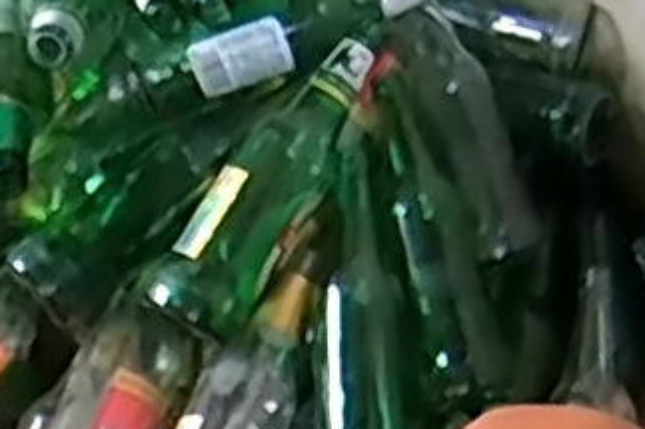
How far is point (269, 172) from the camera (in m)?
0.859
